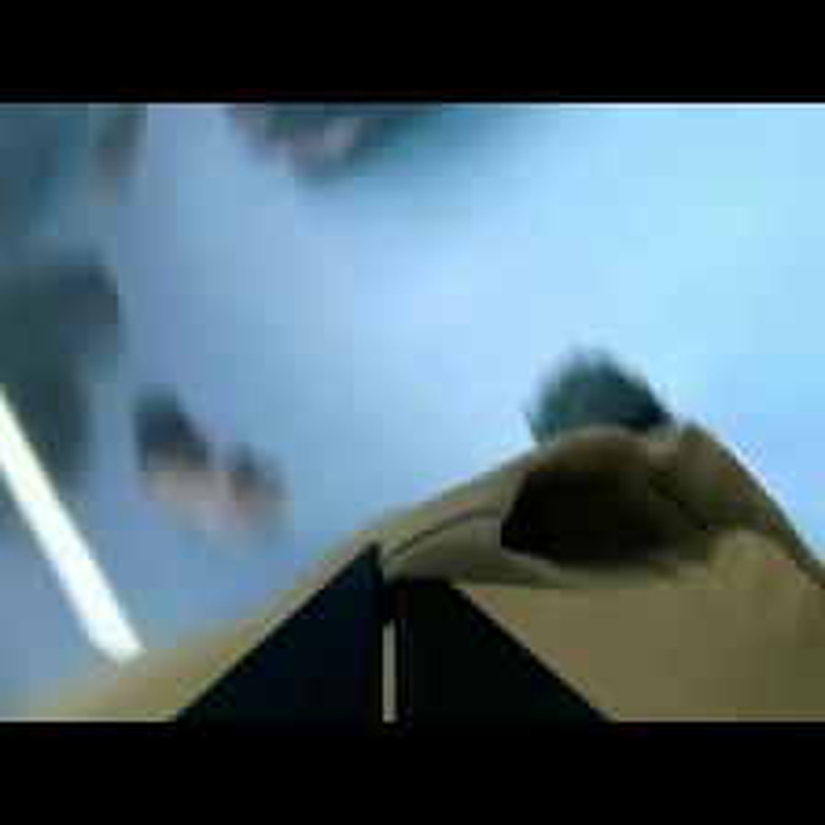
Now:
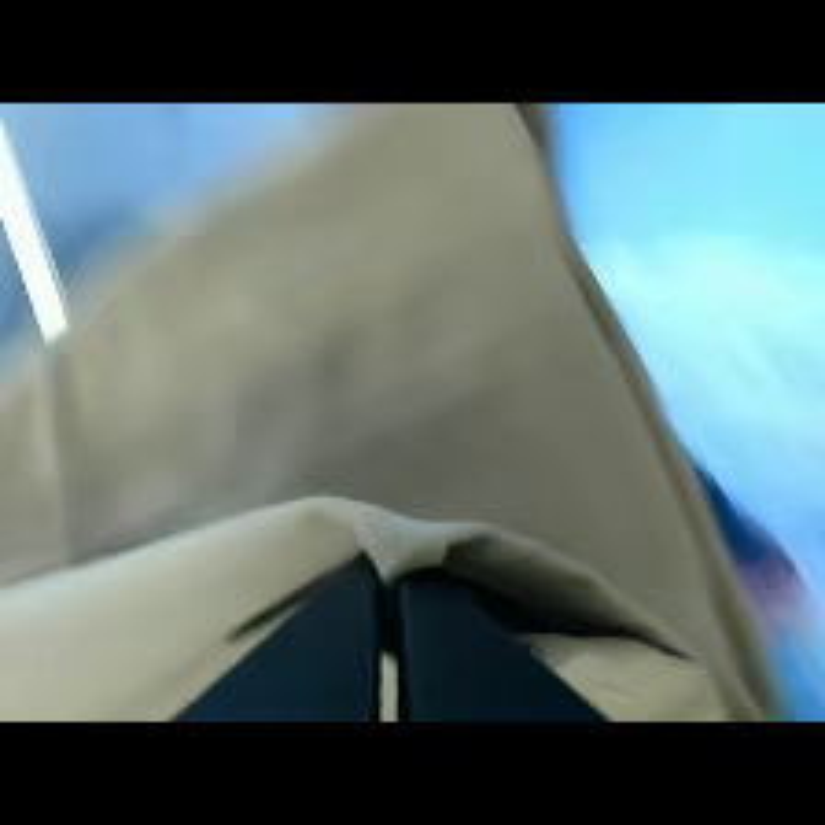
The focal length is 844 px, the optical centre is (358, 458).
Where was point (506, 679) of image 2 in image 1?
on the gripper
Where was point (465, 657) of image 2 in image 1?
on the gripper
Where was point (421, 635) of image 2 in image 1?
on the gripper
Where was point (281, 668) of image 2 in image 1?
on the gripper
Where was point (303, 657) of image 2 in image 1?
on the gripper
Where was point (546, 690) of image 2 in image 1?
on the gripper
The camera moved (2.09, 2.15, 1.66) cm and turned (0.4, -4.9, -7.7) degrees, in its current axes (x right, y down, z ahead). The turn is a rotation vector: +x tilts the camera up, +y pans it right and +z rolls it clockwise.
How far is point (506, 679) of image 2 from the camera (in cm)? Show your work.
Same point in image 1: it moves with the camera, so can't triangulate
Depth ≈ 11.1 cm
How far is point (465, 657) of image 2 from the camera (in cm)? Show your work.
Same point in image 1: it moves with the camera, so can't triangulate
Depth ≈ 11.6 cm
